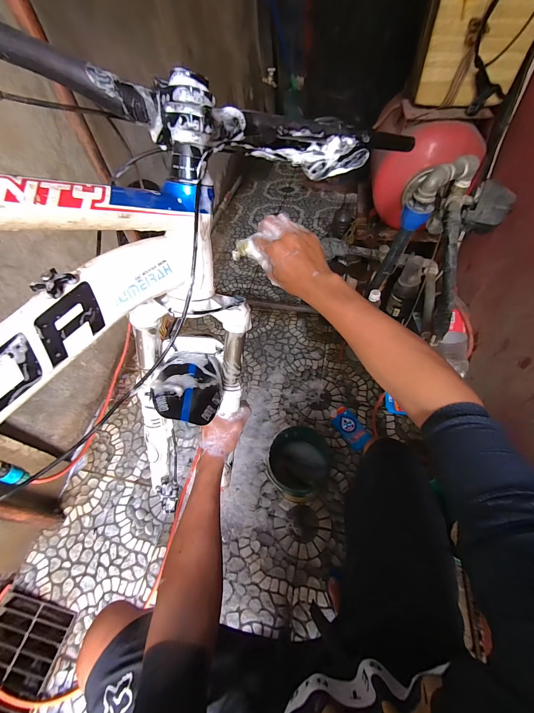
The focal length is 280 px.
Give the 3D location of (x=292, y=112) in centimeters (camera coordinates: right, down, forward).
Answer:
(18.8, -177.0, 204.3)

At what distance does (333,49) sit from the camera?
1248 millimetres

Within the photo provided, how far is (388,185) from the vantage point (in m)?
0.905

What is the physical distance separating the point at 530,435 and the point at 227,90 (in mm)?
2119

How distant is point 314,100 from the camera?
1398 millimetres

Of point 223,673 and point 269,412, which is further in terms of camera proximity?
point 269,412

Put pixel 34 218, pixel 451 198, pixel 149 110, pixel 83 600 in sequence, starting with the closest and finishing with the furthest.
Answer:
pixel 34 218
pixel 149 110
pixel 451 198
pixel 83 600

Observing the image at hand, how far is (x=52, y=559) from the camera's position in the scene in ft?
2.578

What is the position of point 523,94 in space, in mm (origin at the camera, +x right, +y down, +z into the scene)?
(647, -661, 710)

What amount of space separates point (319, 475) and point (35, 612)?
819mm

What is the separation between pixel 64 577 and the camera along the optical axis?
0.766 metres

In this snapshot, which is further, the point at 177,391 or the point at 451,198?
the point at 451,198

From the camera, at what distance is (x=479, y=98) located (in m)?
0.727

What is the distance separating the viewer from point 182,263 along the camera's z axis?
31.2 cm

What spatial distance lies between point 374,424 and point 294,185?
1798 mm

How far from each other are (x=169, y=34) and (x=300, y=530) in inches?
72.35

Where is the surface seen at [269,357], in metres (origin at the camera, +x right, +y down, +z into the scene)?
(0.009, 0.004, 1.140)

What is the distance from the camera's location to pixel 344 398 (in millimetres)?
1008

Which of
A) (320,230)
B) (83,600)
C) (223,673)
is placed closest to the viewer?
(223,673)

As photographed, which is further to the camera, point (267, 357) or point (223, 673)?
point (267, 357)

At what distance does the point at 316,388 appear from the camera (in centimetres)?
104.0

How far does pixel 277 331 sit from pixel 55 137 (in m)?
0.915

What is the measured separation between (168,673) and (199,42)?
209.6 centimetres
